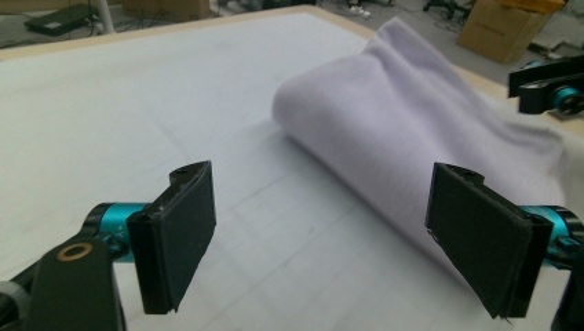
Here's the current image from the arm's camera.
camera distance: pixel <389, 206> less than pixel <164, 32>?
yes
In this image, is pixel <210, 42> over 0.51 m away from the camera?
no
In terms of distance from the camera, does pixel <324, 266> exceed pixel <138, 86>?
no
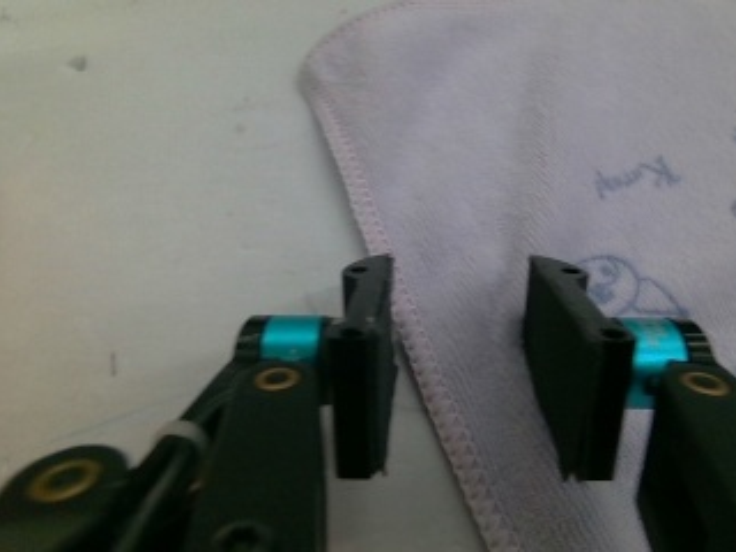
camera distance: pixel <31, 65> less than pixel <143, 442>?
no
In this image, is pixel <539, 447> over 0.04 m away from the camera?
yes
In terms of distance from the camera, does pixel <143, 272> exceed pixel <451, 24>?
no
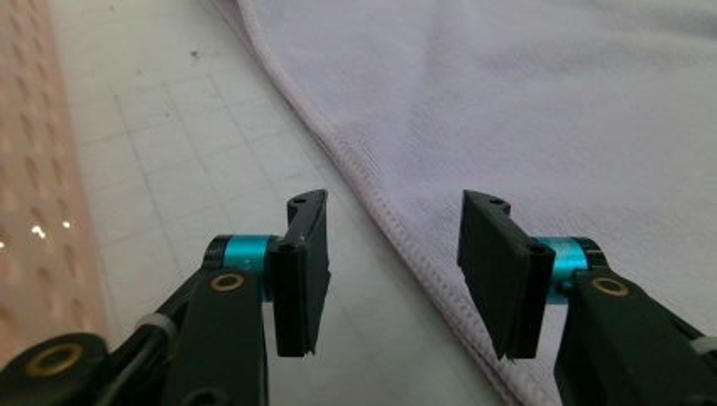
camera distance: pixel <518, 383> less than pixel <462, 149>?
yes
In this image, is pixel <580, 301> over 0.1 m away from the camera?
no
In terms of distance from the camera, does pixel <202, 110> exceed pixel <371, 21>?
no
